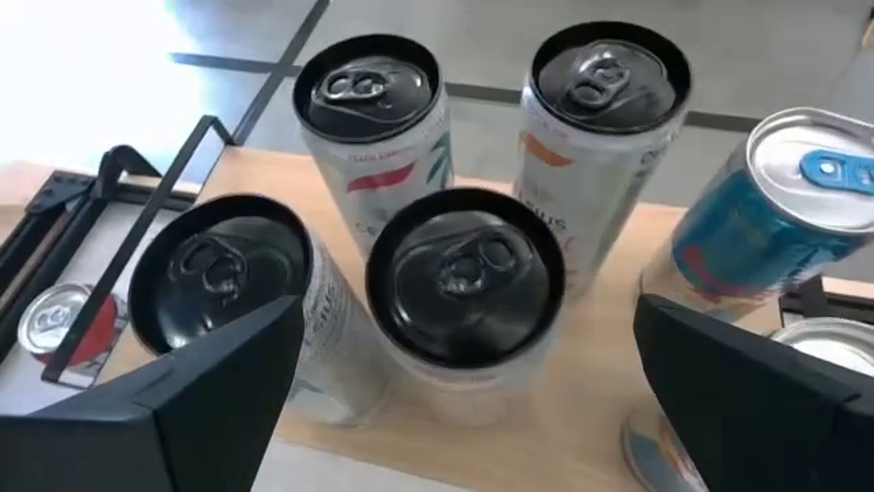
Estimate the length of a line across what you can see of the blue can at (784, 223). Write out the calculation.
Physical span ≈ 5.5 cm
Opposite edges: (740, 145), (814, 274)
Apparent span = sqrt((814 - 740)^2 + (274 - 145)^2) = 149 px
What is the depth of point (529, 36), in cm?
182.7
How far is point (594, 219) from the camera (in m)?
0.180
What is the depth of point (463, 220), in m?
0.130
